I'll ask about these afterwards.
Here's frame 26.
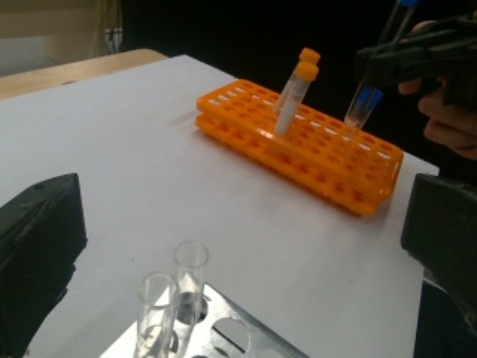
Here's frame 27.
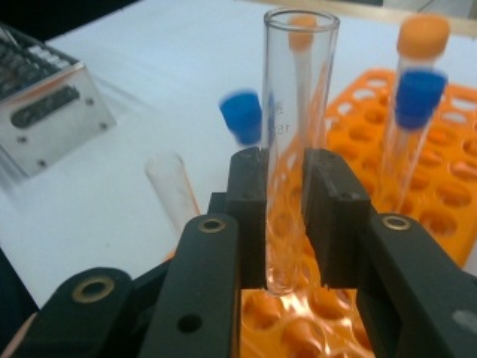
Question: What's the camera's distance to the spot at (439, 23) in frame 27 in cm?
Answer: 13.8 cm.

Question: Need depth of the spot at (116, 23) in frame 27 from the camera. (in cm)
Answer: 60.4 cm.

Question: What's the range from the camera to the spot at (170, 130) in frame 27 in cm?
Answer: 34.6 cm.

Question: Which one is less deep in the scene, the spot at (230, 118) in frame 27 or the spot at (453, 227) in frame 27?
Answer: The spot at (230, 118) in frame 27.

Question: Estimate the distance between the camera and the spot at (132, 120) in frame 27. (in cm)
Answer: 37.2 cm.

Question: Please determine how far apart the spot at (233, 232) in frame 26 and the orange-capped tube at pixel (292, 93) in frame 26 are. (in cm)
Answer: 15.6 cm.

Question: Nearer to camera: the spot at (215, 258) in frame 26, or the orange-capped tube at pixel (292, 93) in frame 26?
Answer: The spot at (215, 258) in frame 26.

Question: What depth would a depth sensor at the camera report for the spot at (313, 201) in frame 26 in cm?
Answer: 37.3 cm.

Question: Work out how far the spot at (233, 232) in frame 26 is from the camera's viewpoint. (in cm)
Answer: 30.6 cm.

